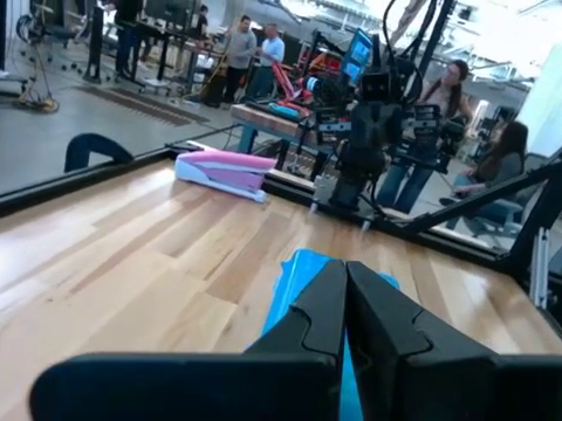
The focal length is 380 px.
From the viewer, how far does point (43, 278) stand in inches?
14.00

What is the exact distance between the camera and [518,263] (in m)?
0.703

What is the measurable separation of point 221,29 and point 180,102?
979 millimetres

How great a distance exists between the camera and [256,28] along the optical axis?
12.618ft

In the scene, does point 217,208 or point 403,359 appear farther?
point 217,208

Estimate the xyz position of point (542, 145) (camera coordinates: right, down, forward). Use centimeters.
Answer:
(267.7, -66.7, 362.6)

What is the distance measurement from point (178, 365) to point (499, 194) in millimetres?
780

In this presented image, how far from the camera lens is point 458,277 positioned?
2.042 feet

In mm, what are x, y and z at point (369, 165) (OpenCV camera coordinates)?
(163, -83, 684)

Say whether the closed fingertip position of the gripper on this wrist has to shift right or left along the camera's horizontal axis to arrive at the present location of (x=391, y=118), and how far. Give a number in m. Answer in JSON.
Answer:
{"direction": "right", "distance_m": 0.147}

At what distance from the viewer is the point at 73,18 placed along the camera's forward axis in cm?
390.1

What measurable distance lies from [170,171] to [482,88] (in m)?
3.990

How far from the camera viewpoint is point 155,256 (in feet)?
1.430

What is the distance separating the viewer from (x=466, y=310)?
51.5 centimetres

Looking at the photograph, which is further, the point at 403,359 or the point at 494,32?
the point at 494,32

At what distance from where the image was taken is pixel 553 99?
3.528 meters

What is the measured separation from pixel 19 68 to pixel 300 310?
169.20 inches

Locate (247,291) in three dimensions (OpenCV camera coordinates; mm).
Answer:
(-35, 89, 418)

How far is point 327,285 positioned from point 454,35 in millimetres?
4496

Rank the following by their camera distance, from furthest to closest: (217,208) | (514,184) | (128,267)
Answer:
(514,184) → (217,208) → (128,267)

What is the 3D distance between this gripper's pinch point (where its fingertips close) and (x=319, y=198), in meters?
0.622

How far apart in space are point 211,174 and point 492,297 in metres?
0.509

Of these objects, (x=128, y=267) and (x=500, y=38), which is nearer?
(x=128, y=267)

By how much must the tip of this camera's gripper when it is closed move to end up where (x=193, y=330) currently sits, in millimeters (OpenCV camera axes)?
(-97, 86, 235)

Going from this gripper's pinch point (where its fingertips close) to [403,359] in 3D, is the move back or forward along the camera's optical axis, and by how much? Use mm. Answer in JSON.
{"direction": "back", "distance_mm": 50}

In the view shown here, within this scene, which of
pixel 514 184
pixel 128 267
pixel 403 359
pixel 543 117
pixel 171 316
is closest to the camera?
pixel 403 359

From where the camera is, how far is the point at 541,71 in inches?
139.57
